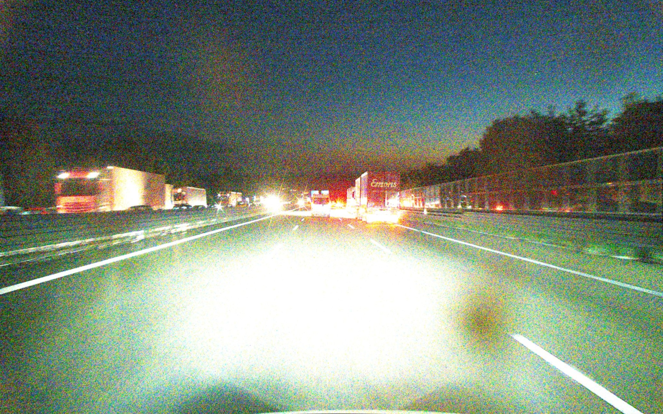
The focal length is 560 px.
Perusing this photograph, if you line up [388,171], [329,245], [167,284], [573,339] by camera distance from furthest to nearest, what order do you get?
[388,171]
[329,245]
[167,284]
[573,339]

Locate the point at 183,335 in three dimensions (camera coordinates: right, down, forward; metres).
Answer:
(-1.79, 1.46, 6.51)

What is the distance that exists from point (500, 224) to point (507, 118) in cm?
2878

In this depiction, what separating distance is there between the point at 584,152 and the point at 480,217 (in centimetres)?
1125

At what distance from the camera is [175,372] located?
5.14 m

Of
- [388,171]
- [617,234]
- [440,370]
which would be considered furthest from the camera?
[388,171]

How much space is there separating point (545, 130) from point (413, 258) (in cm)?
2605

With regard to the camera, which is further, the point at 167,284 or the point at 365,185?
the point at 365,185

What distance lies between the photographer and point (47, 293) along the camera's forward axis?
927 centimetres

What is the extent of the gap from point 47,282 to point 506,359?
8.64 metres

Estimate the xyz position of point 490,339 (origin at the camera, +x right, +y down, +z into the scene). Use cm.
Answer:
(178, 150, 647)

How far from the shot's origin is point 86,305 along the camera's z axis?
27.1 feet

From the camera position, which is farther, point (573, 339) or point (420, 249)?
point (420, 249)

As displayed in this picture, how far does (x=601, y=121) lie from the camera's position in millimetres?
44355

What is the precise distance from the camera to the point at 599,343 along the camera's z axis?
20.9 ft

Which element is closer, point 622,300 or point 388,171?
point 622,300

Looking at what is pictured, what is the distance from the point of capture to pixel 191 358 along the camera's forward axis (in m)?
5.55

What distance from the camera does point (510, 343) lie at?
632cm

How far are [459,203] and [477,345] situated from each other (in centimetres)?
4088

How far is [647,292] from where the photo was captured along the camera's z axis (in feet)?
34.3

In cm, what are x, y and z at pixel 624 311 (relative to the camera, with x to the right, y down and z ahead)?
(434, 155, 843)

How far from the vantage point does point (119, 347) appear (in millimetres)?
5907

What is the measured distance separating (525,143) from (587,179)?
1509 centimetres
